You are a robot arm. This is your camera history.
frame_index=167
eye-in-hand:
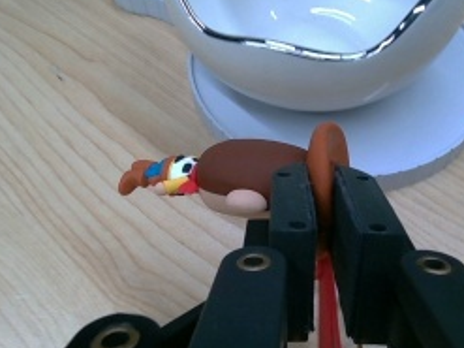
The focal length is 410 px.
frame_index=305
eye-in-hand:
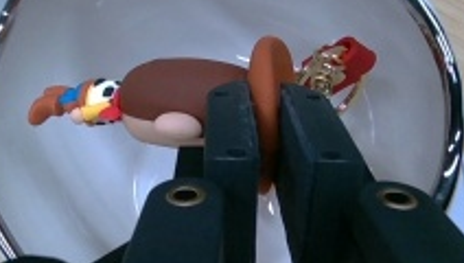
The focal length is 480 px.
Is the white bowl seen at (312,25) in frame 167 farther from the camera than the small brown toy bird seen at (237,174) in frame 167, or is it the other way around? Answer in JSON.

{"answer": "white bowl"}

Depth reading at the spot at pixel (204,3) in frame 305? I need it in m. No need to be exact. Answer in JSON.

{"answer_m": 0.18}

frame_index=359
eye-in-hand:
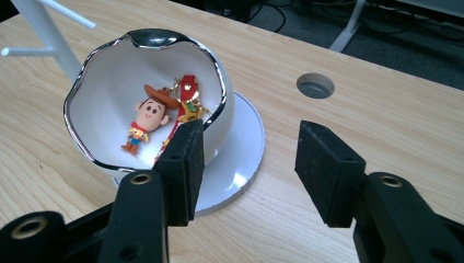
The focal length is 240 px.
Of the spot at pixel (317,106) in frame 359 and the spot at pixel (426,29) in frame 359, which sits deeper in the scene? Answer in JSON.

{"answer": "spot at pixel (426,29) in frame 359"}

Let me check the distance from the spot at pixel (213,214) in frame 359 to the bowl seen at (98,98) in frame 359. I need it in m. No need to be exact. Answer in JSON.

{"answer_m": 0.15}

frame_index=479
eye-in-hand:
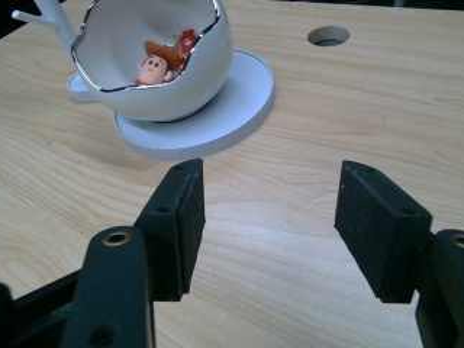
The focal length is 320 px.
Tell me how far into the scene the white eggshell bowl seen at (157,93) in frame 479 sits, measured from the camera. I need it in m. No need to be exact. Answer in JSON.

{"answer_m": 0.25}

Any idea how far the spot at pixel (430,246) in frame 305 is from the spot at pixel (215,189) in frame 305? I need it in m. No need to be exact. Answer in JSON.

{"answer_m": 0.03}

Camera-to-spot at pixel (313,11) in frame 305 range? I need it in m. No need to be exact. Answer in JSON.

{"answer_m": 0.17}

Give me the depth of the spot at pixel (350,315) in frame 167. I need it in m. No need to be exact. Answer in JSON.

{"answer_m": 0.08}

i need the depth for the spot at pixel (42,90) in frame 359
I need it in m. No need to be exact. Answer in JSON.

{"answer_m": 0.33}

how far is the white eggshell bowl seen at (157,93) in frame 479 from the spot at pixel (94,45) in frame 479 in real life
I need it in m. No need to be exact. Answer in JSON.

{"answer_m": 0.10}

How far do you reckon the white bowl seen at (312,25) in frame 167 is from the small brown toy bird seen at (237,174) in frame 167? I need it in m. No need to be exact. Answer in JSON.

{"answer_m": 0.14}

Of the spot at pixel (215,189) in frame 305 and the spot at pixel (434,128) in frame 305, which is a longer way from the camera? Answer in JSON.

{"answer": "spot at pixel (434,128) in frame 305"}

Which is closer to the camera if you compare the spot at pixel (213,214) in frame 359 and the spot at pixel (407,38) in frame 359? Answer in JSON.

{"answer": "spot at pixel (213,214) in frame 359"}

